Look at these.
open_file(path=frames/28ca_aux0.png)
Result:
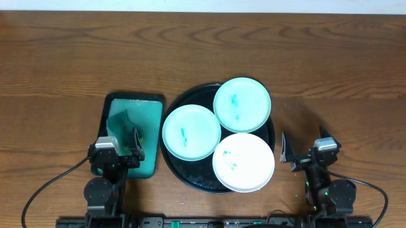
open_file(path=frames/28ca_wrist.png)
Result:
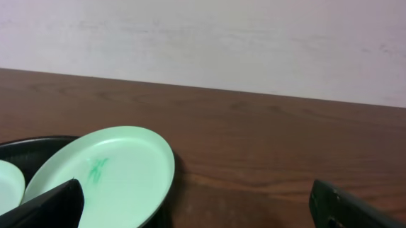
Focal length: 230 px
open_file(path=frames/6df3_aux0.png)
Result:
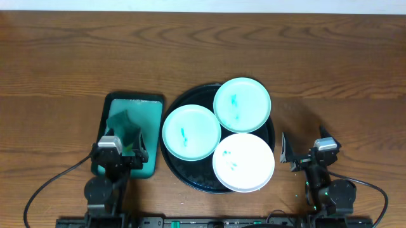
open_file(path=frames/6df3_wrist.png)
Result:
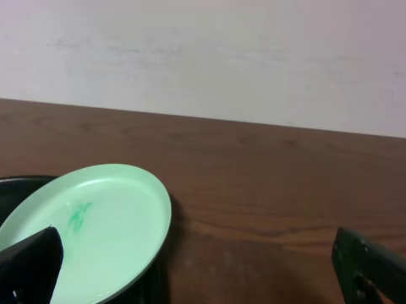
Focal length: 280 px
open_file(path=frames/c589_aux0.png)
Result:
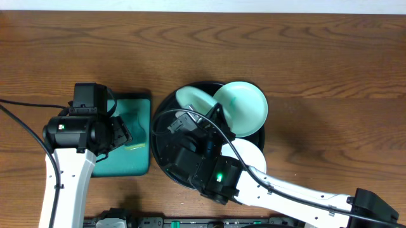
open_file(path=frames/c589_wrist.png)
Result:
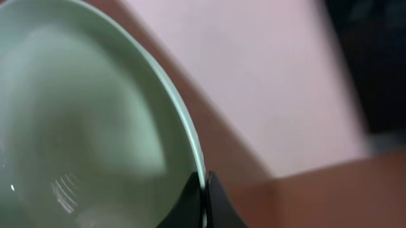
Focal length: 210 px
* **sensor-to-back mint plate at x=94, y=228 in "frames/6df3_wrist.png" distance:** 0.29m
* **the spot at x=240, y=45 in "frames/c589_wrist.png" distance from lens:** 0.52m
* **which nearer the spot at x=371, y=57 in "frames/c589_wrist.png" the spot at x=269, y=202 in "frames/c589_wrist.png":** the spot at x=371, y=57 in "frames/c589_wrist.png"
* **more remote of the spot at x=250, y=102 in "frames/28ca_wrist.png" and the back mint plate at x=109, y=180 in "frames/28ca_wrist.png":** the spot at x=250, y=102 in "frames/28ca_wrist.png"
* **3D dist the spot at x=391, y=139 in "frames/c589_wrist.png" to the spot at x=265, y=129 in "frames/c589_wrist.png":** 0.41m
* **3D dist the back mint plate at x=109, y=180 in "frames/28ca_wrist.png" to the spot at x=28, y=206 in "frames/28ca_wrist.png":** 0.24m
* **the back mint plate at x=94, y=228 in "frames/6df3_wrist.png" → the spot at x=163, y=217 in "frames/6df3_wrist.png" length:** 0.08m
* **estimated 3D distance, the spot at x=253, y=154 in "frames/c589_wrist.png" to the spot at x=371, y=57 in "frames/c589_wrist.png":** 0.48m
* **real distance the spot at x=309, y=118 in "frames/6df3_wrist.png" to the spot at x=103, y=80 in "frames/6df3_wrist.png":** 0.45m
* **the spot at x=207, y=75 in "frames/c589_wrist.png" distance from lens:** 0.59m
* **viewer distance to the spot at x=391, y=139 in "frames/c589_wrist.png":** 0.67m
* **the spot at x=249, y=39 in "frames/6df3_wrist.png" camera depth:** 0.52m
